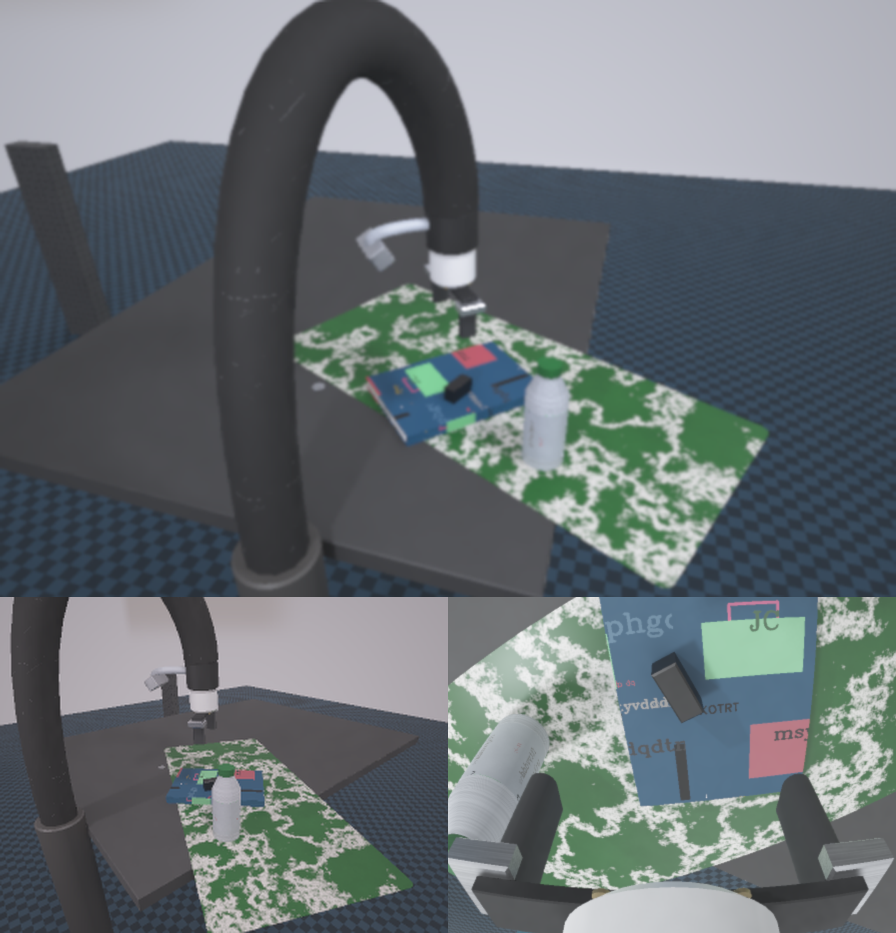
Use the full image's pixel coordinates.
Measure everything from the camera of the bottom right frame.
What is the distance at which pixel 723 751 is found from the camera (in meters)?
0.29

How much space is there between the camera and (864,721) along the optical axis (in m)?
0.29

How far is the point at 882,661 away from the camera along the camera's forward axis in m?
0.26

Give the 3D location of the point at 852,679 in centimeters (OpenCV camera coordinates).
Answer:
(15.6, -7.1, 26.7)

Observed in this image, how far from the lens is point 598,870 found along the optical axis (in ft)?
1.35

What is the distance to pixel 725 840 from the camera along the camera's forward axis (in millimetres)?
381

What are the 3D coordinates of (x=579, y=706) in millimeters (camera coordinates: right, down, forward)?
(-76, -47, 277)

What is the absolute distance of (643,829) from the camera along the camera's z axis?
14.40 inches

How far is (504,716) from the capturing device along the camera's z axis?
0.916 ft

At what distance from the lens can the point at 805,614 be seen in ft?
0.72

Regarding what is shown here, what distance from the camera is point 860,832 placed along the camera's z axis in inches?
15.41
